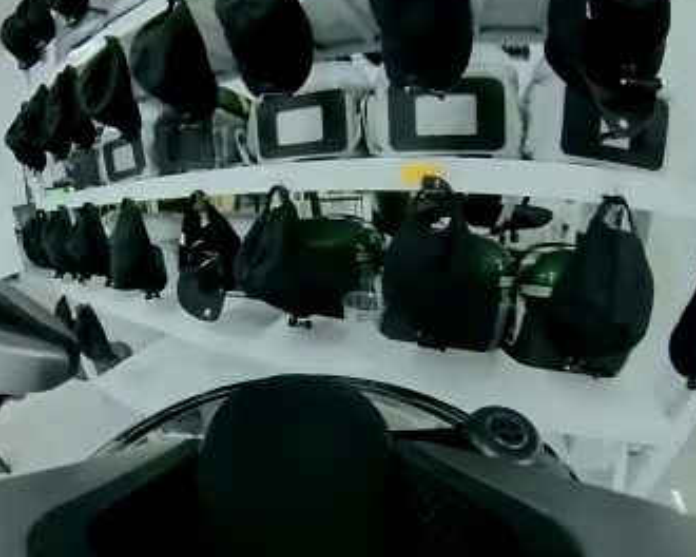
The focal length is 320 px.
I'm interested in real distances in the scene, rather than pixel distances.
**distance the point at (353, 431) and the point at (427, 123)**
651 mm.

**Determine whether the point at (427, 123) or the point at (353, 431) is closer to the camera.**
The point at (353, 431).

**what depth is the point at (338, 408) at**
107 mm.

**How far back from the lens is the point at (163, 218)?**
831 mm.

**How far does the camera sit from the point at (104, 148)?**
884 mm.

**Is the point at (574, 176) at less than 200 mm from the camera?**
No.

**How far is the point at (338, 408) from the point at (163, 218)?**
929 mm.

